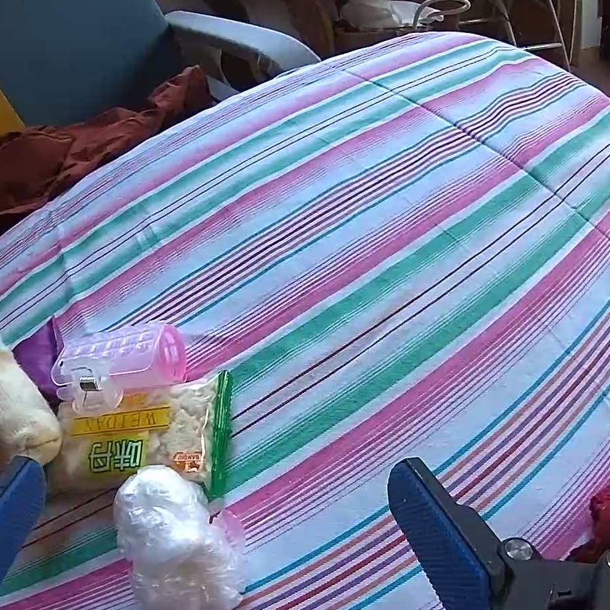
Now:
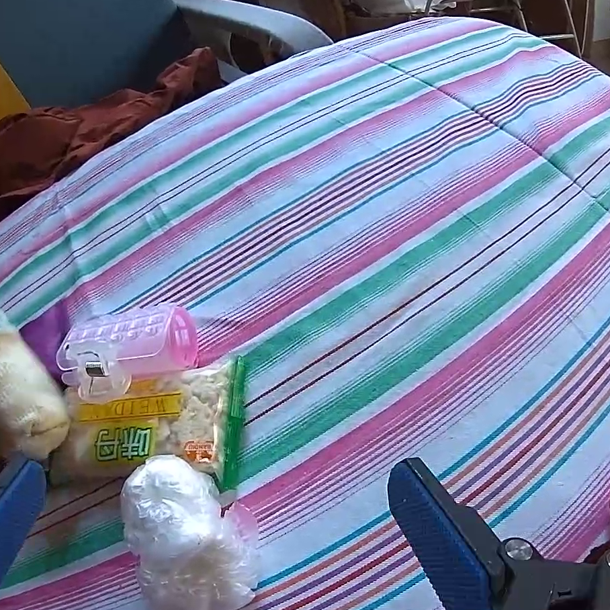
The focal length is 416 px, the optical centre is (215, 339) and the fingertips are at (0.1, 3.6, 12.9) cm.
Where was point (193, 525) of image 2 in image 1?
[182, 531]
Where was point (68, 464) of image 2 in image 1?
[60, 477]
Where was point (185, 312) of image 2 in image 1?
[174, 329]
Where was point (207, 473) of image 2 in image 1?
[196, 482]
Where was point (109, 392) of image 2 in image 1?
[102, 406]
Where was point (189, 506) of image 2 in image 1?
[179, 513]
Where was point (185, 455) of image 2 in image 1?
[174, 465]
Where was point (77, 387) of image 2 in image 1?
[71, 401]
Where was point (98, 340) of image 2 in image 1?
[91, 356]
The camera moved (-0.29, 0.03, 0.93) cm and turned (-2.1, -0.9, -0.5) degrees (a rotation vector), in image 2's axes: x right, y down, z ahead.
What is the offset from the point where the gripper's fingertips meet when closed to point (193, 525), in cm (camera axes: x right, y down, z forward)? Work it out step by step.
Match in image 1: (182, 531)
Lens distortion: too large to triangulate
Depth ≈ 14.1 cm
Right of the camera ≈ -0.8 cm
Down from the camera ≈ 6.8 cm
From the fingertips = (right, down, depth) − fingertips = (-0.8, 6.8, 14.1) − (0.1, 3.6, 12.9) = (-0.9, 3.2, 1.2) cm
Between the fingers? no
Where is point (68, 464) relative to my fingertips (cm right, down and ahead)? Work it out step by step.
Match in image 1: (60, 477)
Lens distortion: too large to triangulate
Depth ≈ 19.4 cm
Right of the camera ≈ -7.5 cm
Down from the camera ≈ 6.3 cm
From the fingertips = (right, down, depth) − fingertips = (-7.5, 6.3, 19.4) − (0.1, 3.6, 12.9) = (-7.6, 2.7, 6.5) cm
Between the fingers? no
